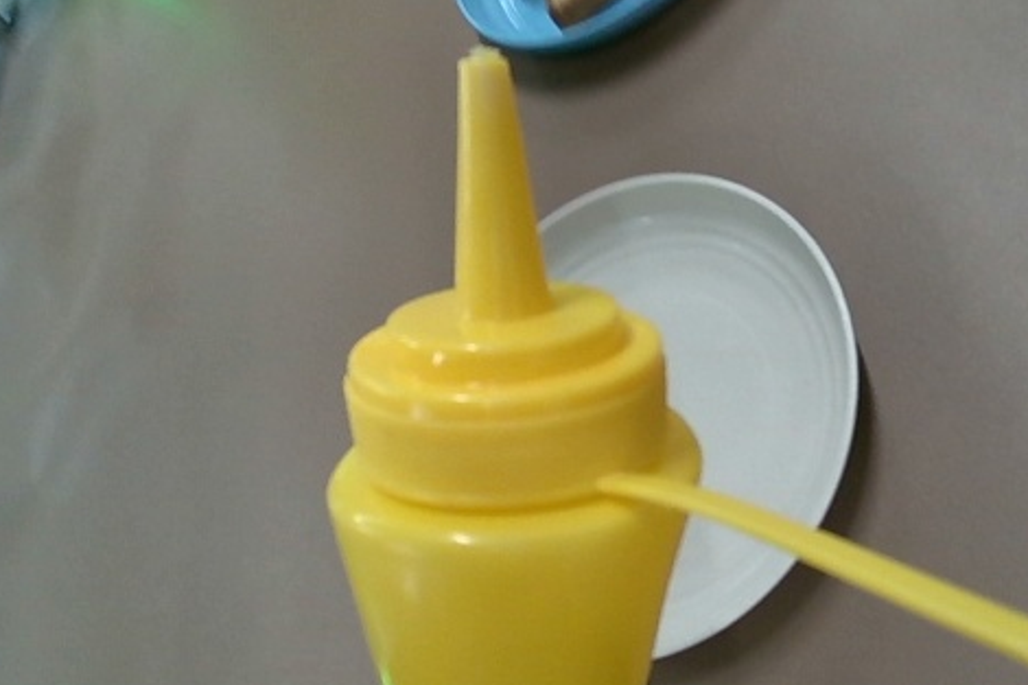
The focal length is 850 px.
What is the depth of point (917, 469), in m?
0.291
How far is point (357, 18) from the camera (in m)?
0.570
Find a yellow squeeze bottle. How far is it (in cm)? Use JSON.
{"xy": [510, 583], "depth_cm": 8.5}
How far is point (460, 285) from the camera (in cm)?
9.2
